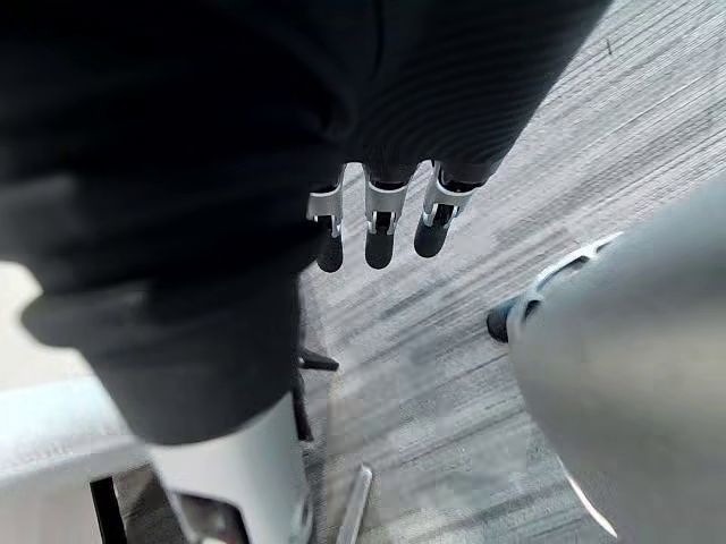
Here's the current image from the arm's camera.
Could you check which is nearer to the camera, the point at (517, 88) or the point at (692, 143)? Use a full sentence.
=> Of the point at (517, 88) and the point at (692, 143), the camera is closer to the point at (517, 88).
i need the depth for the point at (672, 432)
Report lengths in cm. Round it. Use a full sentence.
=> The distance from the camera to the point at (672, 432) is 10 cm.
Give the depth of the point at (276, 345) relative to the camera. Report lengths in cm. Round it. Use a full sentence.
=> From where the picture was taken, the point at (276, 345) is about 6 cm away.
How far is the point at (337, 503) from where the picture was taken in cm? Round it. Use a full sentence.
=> The camera is separated from the point at (337, 503) by 61 cm.
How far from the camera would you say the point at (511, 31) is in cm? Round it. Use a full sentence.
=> The camera sees the point at (511, 31) at a depth of 5 cm.
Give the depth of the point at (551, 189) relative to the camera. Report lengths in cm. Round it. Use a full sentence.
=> From the viewpoint of this photo, the point at (551, 189) is 53 cm away.
